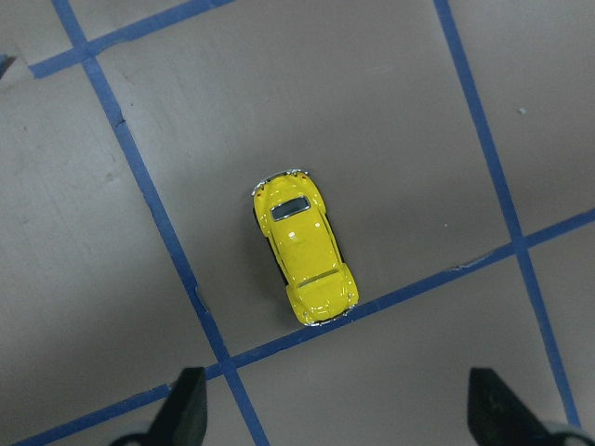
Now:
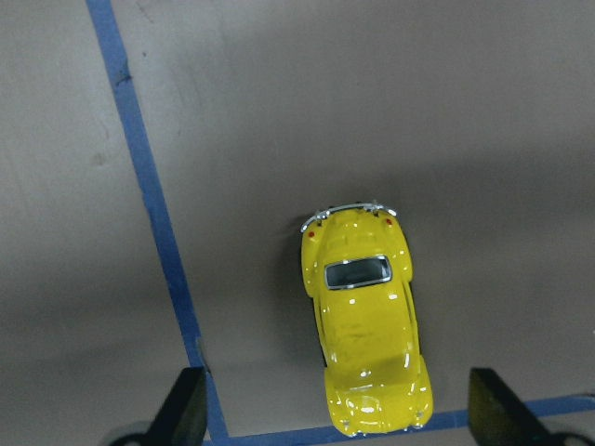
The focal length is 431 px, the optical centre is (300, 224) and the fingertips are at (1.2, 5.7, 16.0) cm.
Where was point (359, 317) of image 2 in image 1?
[296, 232]
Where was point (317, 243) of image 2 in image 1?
[263, 199]
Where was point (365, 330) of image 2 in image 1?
[301, 239]
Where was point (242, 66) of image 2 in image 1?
[195, 102]
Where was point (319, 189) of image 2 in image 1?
[257, 168]
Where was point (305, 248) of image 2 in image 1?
[256, 204]
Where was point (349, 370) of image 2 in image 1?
[297, 268]
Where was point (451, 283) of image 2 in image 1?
[352, 213]
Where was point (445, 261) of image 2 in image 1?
[345, 199]
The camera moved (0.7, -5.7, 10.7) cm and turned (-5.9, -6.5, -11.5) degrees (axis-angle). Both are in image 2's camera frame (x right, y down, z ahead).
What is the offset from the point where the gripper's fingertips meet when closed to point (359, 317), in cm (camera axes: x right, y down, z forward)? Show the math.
Match in image 1: (296, 232)
Lens distortion: small
With the camera's turn undone = (296, 232) rotated by (5.9, 6.5, 11.5) degrees = (348, 192)
Shift in y = 192 − 317 = -125 px
Pixels from centre = 192 − 224 = -32 px
Depth = (focal length × move down − pixels from centre × move ahead) ÷ shift = (431 × (-5.7) − (-32) × 10.7) ÷ (-125) = (-2456.7 − (-342.4)) ÷ (-125) = -2114.3 ÷ (-125) = 16.9 cm
Right of the camera = (x − centre x) × depth ÷ focal length = (359 − 300) × 16.9 ÷ 431 = 2.3 cm
Down from the camera = (y − centre y) × depth ÷ focal length = (317 − 224) × 16.9 ÷ 431 = 3.6 cm
From the fingertips = (right, down, depth) − fingertips = (2.3, 3.6, 16.9) − (1.2, 5.7, 16.0) = (1.1, -2.1, 0.9) cm
If I closed now, would that point be between the fingertips? no
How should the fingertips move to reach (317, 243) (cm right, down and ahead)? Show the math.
Match in image 1: (263, 199)
Lens distortion: small
With the camera's turn undone = (263, 199) rotated by (5.9, 6.5, 11.5) degrees = (322, 152)
Shift in y = 152 − 243 = -91 px
Pixels from centre = 152 − 224 = -72 px
Depth = (focal length × move down − pixels from centre × move ahead) ÷ shift = (431 × (-5.7) − (-72) × 10.7) ÷ (-91) = (-2456.7 − (-770.4)) ÷ (-91) = -1686.3 ÷ (-91) = 18.5 cm
Right of the camera = (x − centre x) × depth ÷ focal length = (317 − 300) × 18.5 ÷ 431 = 0.7 cm
Down from the camera = (y − centre y) × depth ÷ focal length = (243 − 224) × 18.5 ÷ 431 = 0.8 cm
From the fingertips = (right, down, depth) − fingertips = (0.7, 0.8, 18.5) − (1.2, 5.7, 16.0) = (-0.5, -4.9, 2.5) cm
If I closed now, would that point be between the fingertips? no
